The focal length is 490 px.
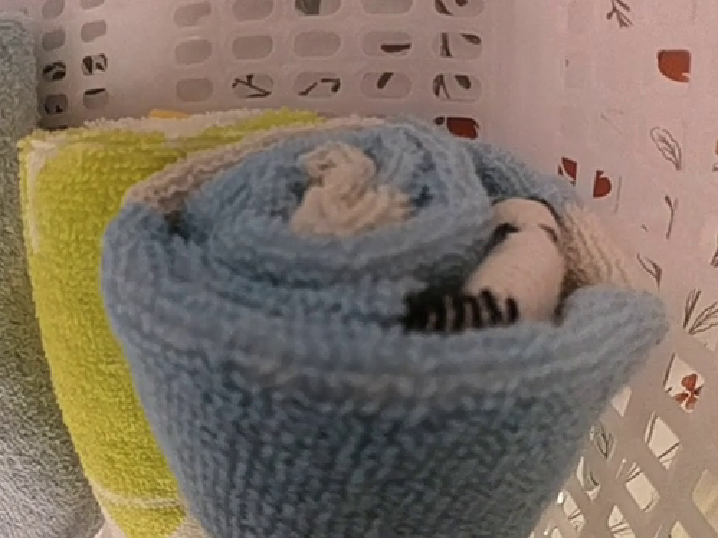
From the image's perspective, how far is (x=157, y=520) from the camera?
0.092 metres

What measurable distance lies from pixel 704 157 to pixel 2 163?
136 millimetres

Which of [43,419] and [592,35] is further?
[43,419]

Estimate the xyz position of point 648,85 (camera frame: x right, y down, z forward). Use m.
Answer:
(0.044, -0.028, 0.062)

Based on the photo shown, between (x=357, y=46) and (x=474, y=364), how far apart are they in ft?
0.266

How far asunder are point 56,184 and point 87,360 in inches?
1.28

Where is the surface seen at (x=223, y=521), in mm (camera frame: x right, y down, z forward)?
(-17, 31, 54)

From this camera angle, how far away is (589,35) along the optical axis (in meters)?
0.075

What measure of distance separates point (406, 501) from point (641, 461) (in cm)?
4.4

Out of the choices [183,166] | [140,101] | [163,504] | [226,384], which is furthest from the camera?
[140,101]

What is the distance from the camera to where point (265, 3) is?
3.95 inches

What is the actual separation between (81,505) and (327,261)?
13.0 centimetres

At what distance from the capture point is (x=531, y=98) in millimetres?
97

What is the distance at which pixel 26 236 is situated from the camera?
75mm

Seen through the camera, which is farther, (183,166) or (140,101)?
(140,101)

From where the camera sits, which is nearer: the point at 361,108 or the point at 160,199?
the point at 160,199

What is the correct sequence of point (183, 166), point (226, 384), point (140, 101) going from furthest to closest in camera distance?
point (140, 101) > point (183, 166) > point (226, 384)

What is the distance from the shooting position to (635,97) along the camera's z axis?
0.066 metres

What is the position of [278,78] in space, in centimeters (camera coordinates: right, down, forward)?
(-1.9, -4.4, 10.7)

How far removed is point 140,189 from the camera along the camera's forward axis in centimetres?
6.6

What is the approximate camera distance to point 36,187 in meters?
0.070

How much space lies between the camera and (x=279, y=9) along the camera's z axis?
100 mm

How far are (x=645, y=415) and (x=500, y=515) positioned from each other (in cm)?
3.2
